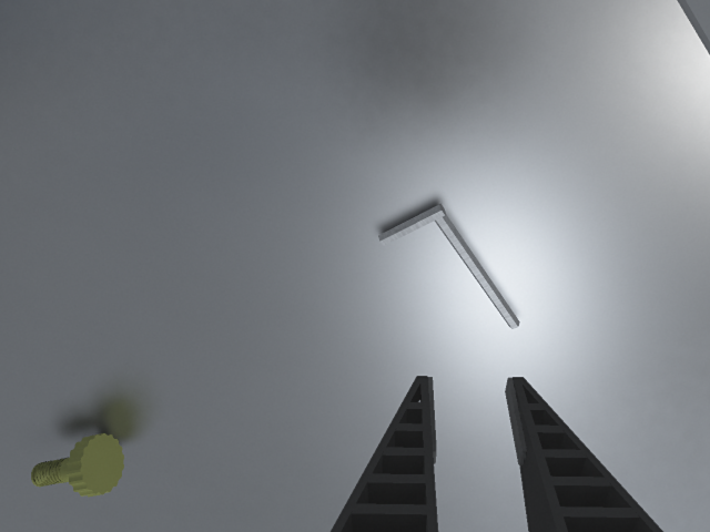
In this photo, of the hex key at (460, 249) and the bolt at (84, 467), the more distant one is the bolt.
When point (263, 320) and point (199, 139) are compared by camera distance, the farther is point (263, 320).
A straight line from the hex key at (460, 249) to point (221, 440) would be 6.7 in long.
